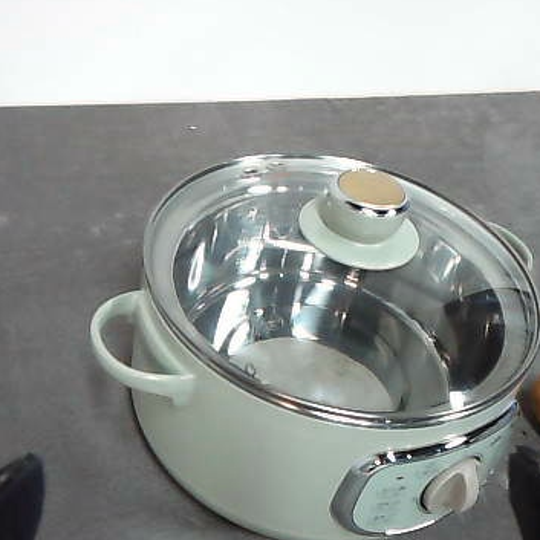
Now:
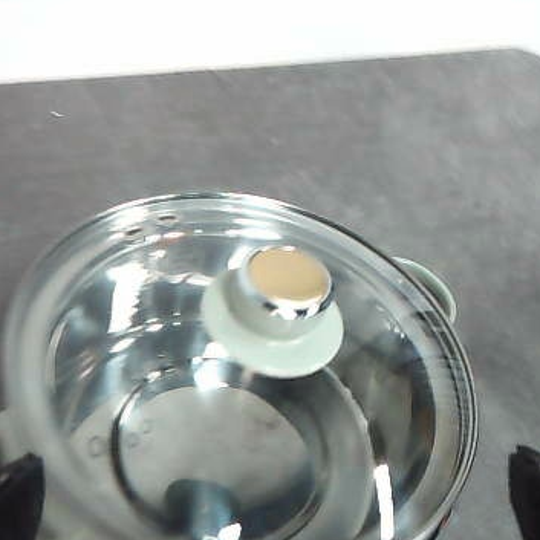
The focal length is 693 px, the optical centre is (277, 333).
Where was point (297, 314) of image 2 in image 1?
[378, 214]
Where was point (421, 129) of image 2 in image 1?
[523, 152]
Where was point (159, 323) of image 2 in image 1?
[268, 272]
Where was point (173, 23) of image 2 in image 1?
[298, 56]
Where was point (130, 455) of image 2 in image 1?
hidden
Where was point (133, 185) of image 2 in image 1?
hidden
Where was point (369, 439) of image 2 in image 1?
[448, 378]
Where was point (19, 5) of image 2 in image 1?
[171, 36]
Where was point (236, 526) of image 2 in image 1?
hidden
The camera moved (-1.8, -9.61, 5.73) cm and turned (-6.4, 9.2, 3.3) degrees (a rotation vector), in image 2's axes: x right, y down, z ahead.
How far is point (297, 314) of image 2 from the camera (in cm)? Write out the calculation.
Match in image 1: (378, 214)
Lens distortion: small
Corrected for the turn = (378, 214) rotated by (6.4, -9.2, -3.3) degrees = (258, 131)
Shift in y = 131 - 314 = -183 px
Pixels from centre = 131 - 333 = -202 px
Depth = (focal length * move down - pixels from centre * move ahead) / shift = (693 * (-9.61) - (-202) * 5.73) / (-183) = (-6659.73 - (-1157.46)) / (-183) = -5502.27 / (-183) = 30.1 cm
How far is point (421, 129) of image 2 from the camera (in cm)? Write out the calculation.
Match in image 1: (523, 152)
Lens distortion: small
Corrected for the turn = (523, 152) rotated by (6.4, -9.2, -3.3) degrees = (397, 65)
Shift in y = 65 - 129 = -64 px
Pixels from centre = 65 - 333 = -268 px
Depth = (focal length * move down - pixels from centre * move ahead) / shift = (693 * (-9.61) - (-268) * 5.73) / (-64) = (-6659.73 - (-1535.64)) / (-64) = -5124.09 / (-64) = 80.1 cm
